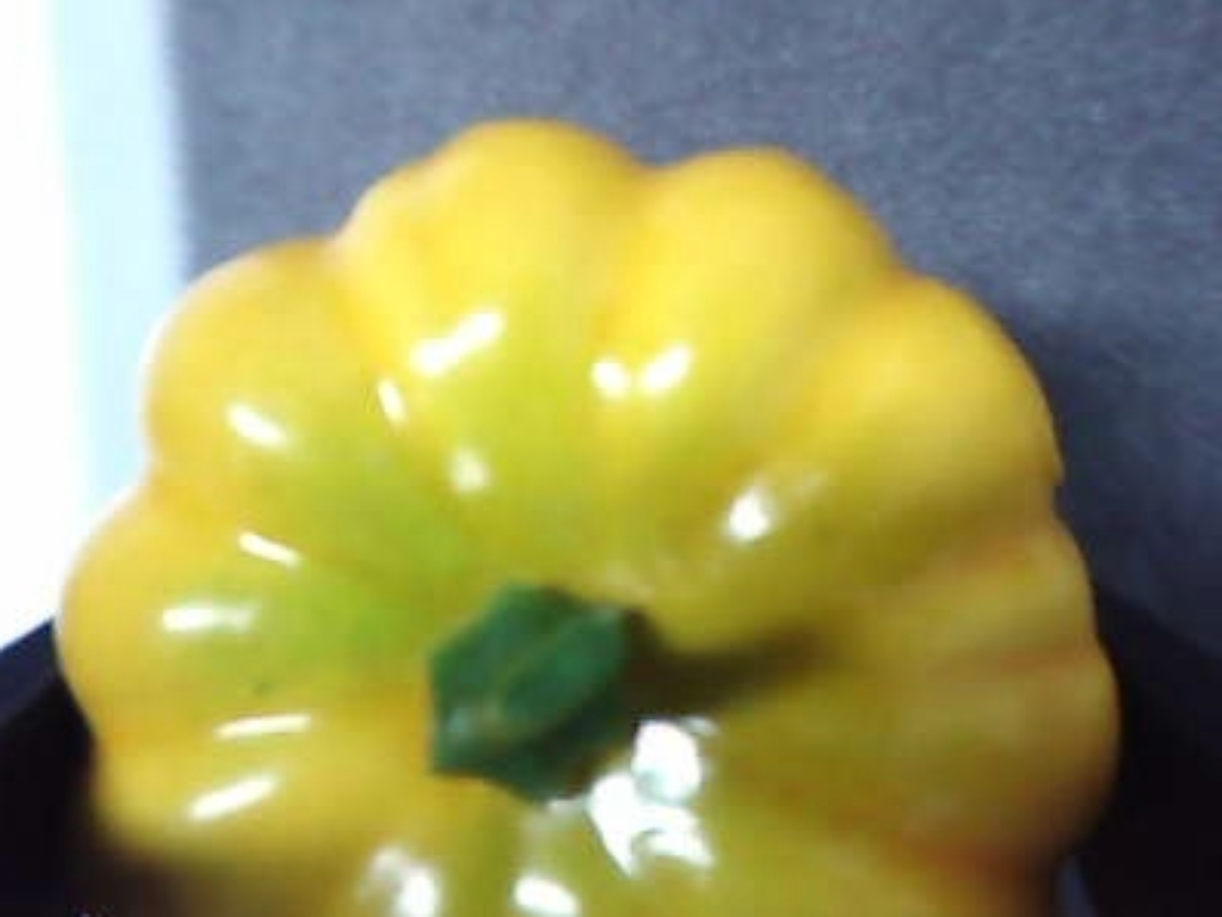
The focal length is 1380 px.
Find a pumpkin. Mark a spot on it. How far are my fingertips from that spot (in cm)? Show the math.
Where the fingertips would meet: at (592, 618), depth ≈ 12.3 cm
Pumpkin: at (589, 567), depth ≈ 9.1 cm
Ahead = object depth - fingertip depth = 9.1 - 12.3 = -3.2 cm
Right of the fingertips ≈ 0.0 cm
Down from the fingertips ≈ -1.1 cm
Distance = √(ahead² + right² + down²) = √((-3.2)² + 0.0² + (-1.1)²) = 3.4 cm
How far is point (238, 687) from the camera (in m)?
0.091
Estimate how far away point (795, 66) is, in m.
0.186
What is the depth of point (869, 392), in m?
0.092
